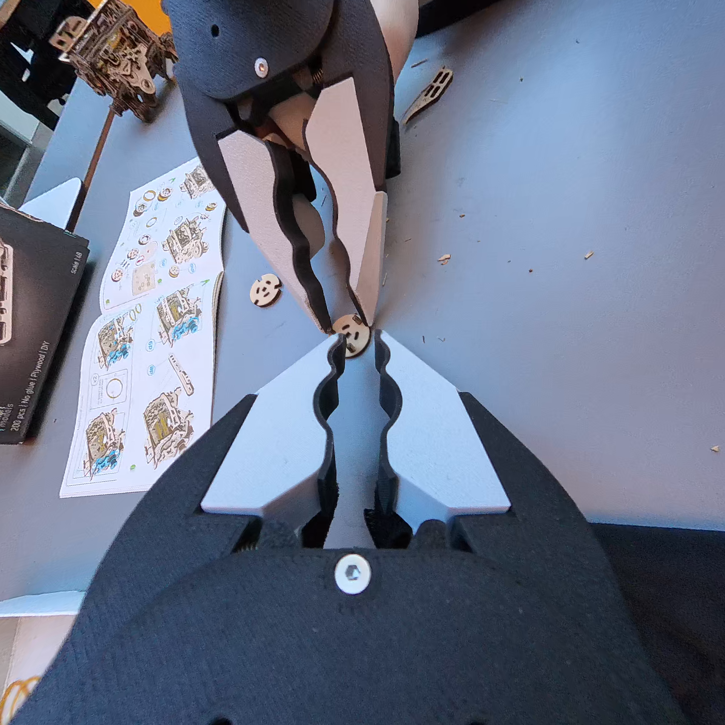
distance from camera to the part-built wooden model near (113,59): 0.32 m
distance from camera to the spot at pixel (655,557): 0.09 m
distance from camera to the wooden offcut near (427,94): 0.21 m
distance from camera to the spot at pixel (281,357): 0.19 m
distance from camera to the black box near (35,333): 0.26 m
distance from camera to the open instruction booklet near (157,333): 0.23 m
